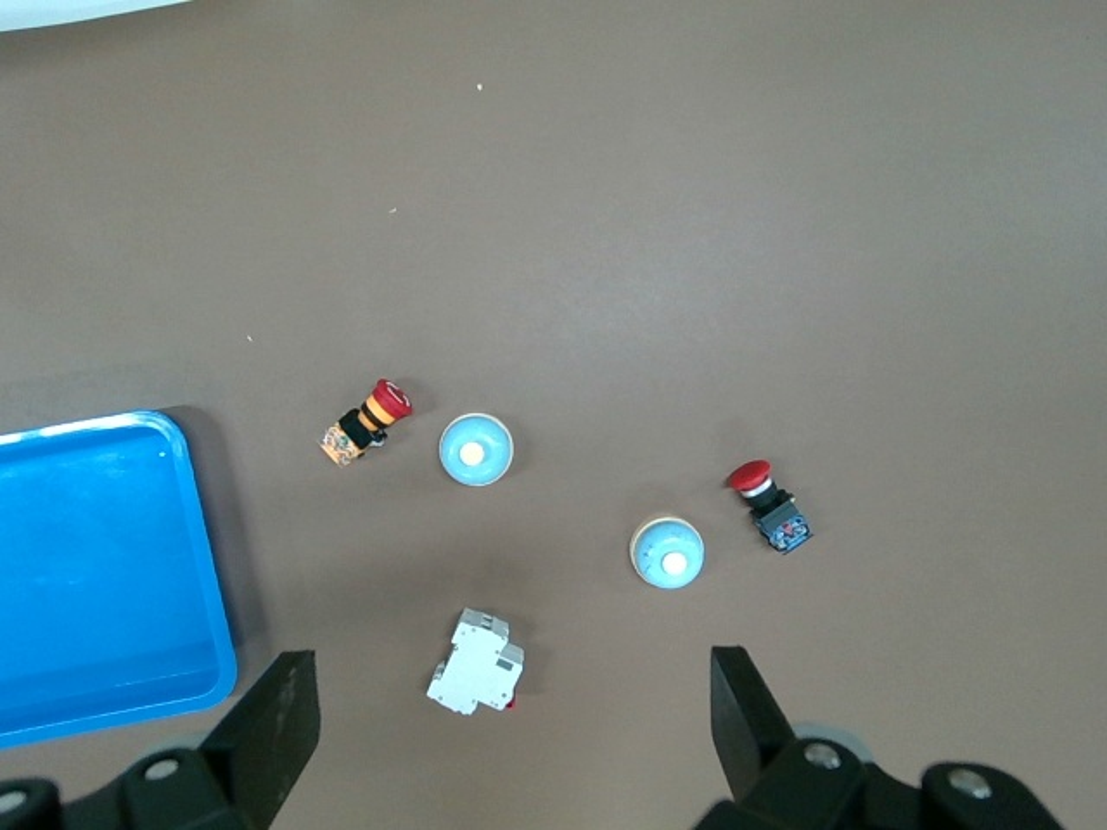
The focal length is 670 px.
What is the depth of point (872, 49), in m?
0.571
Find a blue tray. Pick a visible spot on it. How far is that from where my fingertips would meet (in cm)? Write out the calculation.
Where the fingertips would meet: at (513, 661), depth ≈ 16.4 cm
Blue tray: at (113, 618), depth ≈ 59.5 cm
Ahead = object depth - fingertip depth = 59.5 - 16.4 = 43.1 cm
Right of the fingertips ≈ -38.8 cm
Down from the fingertips ≈ 12.0 cm
Distance = sqrt(ahead^2 + right^2 + down^2) = sqrt(43.1^2 + (-38.8)^2 + 12.0^2) = 59.2 cm
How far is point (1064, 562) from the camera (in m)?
0.611
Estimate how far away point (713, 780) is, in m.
0.621
